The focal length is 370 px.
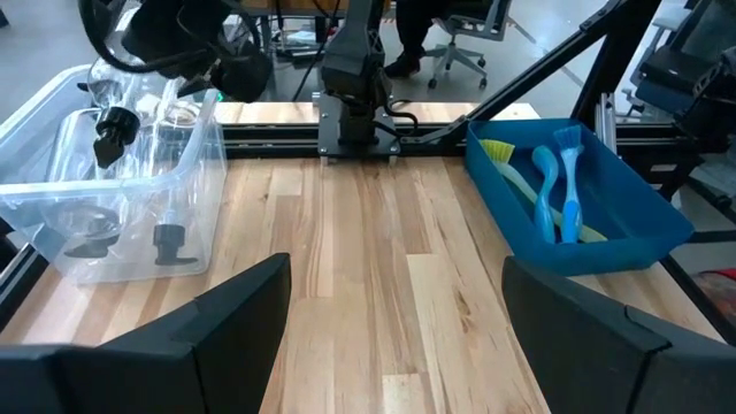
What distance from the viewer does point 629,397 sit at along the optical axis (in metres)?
0.063

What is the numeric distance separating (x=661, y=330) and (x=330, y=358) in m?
0.324

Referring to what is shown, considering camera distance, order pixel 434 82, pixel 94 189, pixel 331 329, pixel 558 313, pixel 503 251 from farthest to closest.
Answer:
pixel 434 82, pixel 503 251, pixel 331 329, pixel 94 189, pixel 558 313

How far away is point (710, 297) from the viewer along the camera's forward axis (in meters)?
0.427

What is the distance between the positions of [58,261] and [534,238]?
496 millimetres

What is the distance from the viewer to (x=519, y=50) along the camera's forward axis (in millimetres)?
3354

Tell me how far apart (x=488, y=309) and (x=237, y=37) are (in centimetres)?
38.0

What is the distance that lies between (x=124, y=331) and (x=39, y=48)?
3743 mm

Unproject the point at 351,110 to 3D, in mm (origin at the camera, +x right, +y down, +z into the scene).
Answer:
(-28, -148, 554)

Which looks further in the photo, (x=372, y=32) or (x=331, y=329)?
(x=372, y=32)

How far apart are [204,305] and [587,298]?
0.257ft

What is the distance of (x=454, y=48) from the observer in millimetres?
2951

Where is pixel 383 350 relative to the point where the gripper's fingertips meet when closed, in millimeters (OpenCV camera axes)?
(3, 117, 253)

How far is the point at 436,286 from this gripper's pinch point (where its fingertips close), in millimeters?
324

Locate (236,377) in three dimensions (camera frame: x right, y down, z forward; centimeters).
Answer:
(-2.6, 3.2, 7.1)

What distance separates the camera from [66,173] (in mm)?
377

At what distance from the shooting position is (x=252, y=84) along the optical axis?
37.0 centimetres

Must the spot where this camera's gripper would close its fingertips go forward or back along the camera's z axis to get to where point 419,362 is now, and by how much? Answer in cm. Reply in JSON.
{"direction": "forward", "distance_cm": 24.4}

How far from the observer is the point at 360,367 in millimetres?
348

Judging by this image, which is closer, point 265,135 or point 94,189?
point 94,189

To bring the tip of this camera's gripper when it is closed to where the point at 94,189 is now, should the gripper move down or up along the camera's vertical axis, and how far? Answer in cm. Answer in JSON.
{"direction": "up", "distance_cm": 3.6}

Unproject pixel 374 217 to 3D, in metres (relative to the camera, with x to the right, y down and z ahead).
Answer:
(0.005, 0.010, 0.499)

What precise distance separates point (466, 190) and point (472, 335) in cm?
23.6

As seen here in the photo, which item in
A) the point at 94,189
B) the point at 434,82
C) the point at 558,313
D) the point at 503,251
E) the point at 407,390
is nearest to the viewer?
the point at 558,313

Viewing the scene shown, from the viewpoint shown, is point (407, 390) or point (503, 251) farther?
point (503, 251)

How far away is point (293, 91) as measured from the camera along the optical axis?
231.0 centimetres

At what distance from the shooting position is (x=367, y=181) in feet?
1.824
